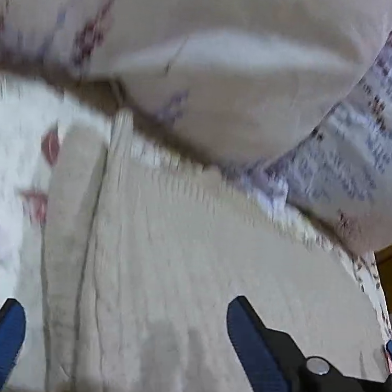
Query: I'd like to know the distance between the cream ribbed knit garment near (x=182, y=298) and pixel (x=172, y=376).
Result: 5.0 centimetres
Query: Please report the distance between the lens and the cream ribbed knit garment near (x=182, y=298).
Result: 18.6 centimetres
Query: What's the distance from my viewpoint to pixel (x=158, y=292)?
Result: 17.6 centimetres
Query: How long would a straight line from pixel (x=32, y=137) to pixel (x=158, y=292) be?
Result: 12.0 centimetres
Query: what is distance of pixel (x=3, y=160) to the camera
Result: 15.0 centimetres
